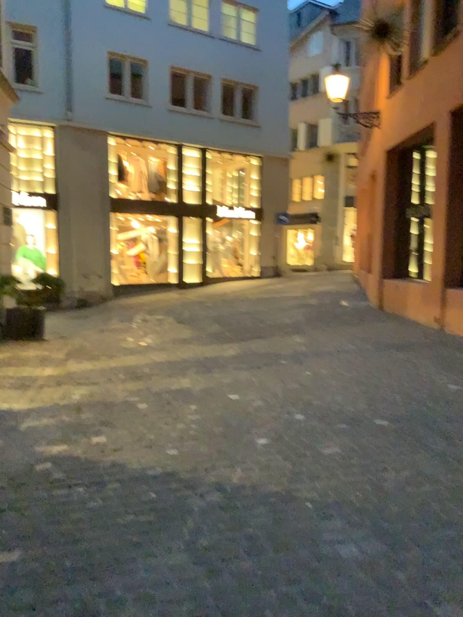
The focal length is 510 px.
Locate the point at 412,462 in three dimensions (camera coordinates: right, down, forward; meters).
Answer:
(1.04, 0.92, 2.92)

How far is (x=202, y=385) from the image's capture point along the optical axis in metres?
4.89

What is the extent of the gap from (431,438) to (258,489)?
50.6 inches

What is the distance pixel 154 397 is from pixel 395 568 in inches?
113

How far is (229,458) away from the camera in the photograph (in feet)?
10.2

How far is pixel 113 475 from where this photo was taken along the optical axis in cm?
293

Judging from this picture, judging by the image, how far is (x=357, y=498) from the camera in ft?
8.32

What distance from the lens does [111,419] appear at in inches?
155

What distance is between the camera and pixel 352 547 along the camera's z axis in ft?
7.00

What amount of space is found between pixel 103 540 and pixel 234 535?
1.90 feet

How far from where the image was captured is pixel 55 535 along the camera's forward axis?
7.66 feet

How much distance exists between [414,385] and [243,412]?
5.22ft

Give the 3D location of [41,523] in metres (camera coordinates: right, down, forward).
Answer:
(-0.90, 1.05, 2.44)

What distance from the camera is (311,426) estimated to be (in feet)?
11.8

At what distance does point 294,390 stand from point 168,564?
105 inches

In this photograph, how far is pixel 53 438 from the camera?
357 centimetres

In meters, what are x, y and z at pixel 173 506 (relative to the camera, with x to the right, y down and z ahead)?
(-0.28, 1.02, 2.55)
